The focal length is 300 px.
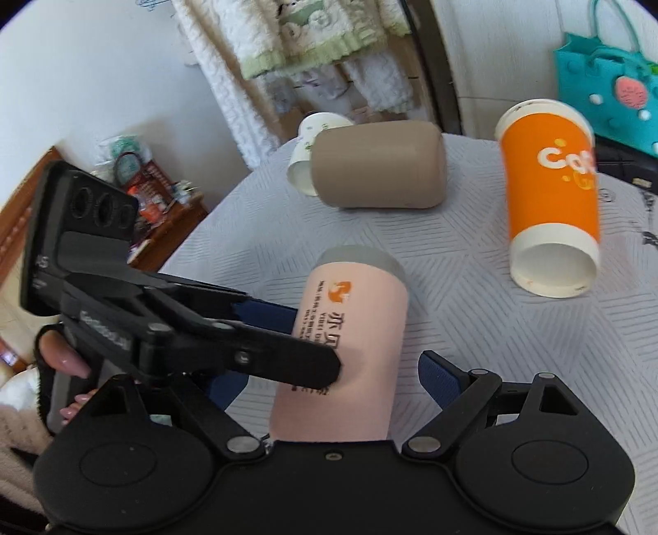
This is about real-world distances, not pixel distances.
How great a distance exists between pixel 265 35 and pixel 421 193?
534 mm

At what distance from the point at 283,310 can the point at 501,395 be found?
6.02 inches

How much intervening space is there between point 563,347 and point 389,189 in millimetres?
169

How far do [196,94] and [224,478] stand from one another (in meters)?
1.49

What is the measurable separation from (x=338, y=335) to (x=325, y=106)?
4.499ft

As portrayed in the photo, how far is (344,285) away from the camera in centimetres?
14.6

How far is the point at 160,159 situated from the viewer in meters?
1.10

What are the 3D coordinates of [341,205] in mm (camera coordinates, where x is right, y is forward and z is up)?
(8, 268, 73)

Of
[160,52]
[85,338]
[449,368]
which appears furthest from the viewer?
[160,52]

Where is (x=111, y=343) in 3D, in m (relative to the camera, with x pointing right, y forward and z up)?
(-0.069, 0.076, -0.017)

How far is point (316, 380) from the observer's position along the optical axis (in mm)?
110

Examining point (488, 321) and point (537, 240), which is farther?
point (488, 321)

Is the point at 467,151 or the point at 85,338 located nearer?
the point at 85,338

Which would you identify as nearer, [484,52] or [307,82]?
[484,52]

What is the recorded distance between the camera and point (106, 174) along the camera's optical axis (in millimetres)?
873

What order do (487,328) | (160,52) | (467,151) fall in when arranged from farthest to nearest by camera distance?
(160,52) → (467,151) → (487,328)

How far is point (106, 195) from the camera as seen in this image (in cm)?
13.4

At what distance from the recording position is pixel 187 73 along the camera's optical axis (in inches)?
39.16

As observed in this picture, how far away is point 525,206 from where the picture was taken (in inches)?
5.80

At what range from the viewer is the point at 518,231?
15.0cm

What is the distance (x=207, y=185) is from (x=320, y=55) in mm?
954

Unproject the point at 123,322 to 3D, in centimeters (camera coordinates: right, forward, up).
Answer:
(-6.2, 7.6, -1.0)

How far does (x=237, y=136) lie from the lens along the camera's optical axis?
2.739ft
